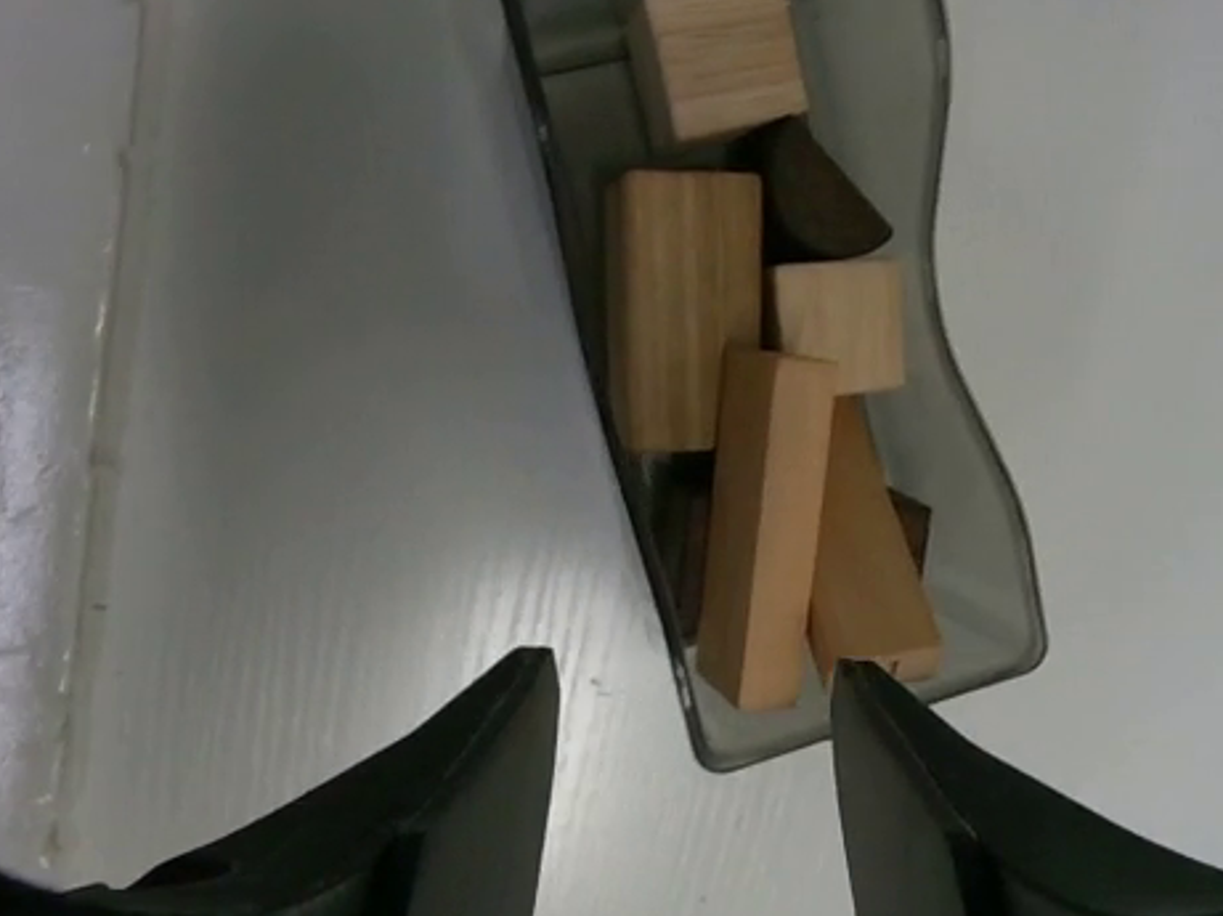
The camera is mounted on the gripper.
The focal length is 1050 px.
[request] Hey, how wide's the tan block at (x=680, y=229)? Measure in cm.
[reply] 3.3 centimeters.
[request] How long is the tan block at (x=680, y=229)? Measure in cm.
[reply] 5.8 centimeters.
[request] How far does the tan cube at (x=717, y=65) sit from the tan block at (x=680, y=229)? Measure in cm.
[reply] 3.5 centimeters.
